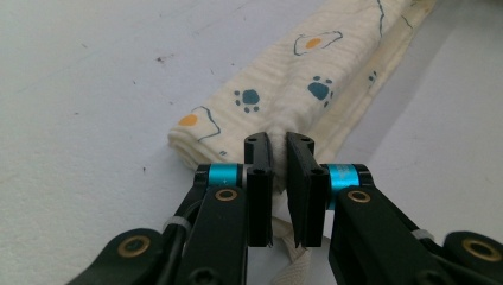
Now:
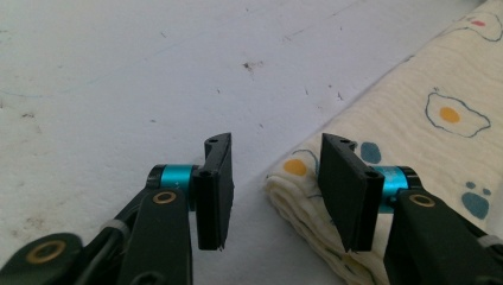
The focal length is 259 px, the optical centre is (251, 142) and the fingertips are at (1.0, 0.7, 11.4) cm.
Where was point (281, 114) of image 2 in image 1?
[189, 92]
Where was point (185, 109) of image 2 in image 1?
[105, 101]
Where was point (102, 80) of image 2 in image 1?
[29, 88]
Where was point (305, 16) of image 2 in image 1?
[212, 13]
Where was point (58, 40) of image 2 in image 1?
out of view
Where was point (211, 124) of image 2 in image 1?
[128, 108]
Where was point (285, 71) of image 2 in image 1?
[193, 59]
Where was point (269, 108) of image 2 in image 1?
[179, 89]
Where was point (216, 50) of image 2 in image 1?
[132, 51]
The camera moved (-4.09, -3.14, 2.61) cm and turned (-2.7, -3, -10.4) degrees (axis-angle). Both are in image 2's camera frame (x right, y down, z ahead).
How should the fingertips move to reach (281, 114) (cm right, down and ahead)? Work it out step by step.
Same point in image 1: (189, 92)
Lens distortion: small
Corrected for the turn = (189, 92) rotated by (2.7, 3, 10.4) degrees = (214, 71)
Disparity in x = 214 - 281 = -67 px
Pixels from centre = 214 - 251 = -37 px
Depth = (focal length * move right - pixels from centre * move ahead) / disparity = (259 * (-4.09) - (-37) * 2.61) / (-67) = (-1059.31 - (-96.57)) / (-67) = -962.74 / (-67) = 14.4 cm
Right of the camera = (x - centre x) * depth / focal length = (281 - 251) * 14.4 / 259 = 1.7 cm
Down from the camera = (y - centre y) * depth / focal length = (114 - 142) * 14.4 / 259 = -1.6 cm
Offset = (right, down, depth) - fingertips = (1.7, -1.6, 14.4) - (1.0, 0.7, 11.4) = (0.7, -2.3, 3.0) cm
Between the fingers? no
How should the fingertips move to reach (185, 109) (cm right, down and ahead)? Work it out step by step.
Same point in image 1: (105, 101)
Lens distortion: small
Corrected for the turn = (105, 101) rotated by (2.7, 3, 10.4) degrees = (131, 66)
Disparity in x = 131 - 185 = -54 px
Pixels from centre = 131 - 251 = -120 px
Depth = (focal length * move right - pixels from centre * move ahead) / disparity = (259 * (-4.09) - (-120) * 2.61) / (-54) = (-1059.31 - (-313.2)) / (-54) = -746.11 / (-54) = 13.8 cm
Right of the camera = (x - centre x) * depth / focal length = (185 - 251) * 13.8 / 259 = -3.5 cm
Down from the camera = (y - centre y) * depth / focal length = (109 - 142) * 13.8 / 259 = -1.8 cm
Offset = (right, down, depth) - fingertips = (-3.5, -1.8, 13.8) - (1.0, 0.7, 11.4) = (-4.5, -2.5, 2.4) cm
Between the fingers? no
